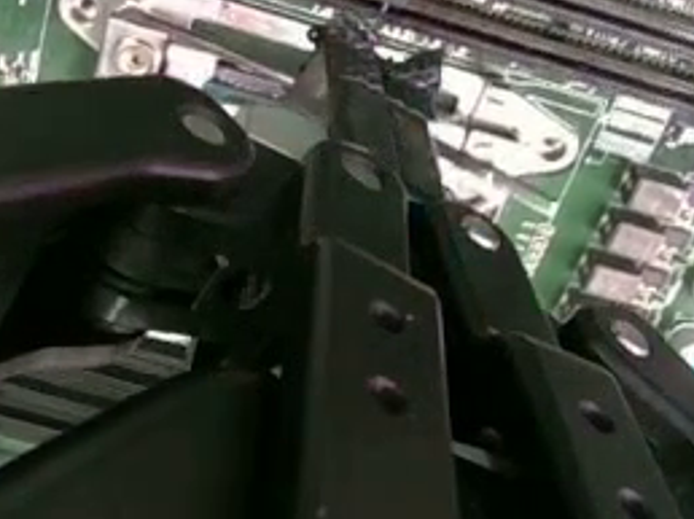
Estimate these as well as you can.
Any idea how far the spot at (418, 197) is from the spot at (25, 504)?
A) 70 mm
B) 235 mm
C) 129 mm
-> A
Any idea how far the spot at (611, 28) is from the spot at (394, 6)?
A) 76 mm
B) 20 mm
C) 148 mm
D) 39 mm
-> D
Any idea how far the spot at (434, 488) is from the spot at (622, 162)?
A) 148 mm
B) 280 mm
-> A
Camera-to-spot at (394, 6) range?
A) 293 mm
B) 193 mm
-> B
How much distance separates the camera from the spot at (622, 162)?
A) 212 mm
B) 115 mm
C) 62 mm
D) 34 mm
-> A
